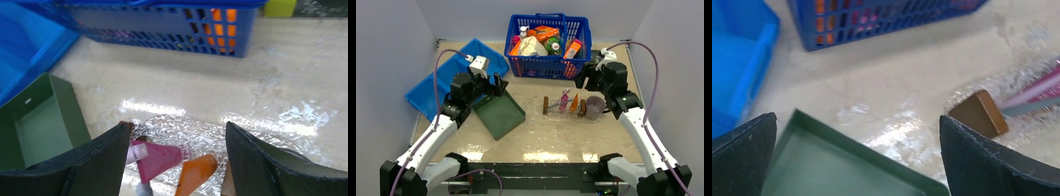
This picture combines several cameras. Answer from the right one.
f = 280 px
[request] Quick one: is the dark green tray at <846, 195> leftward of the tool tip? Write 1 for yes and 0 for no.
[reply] 1
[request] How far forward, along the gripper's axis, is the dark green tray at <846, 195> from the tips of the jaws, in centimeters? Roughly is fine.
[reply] ~3 cm
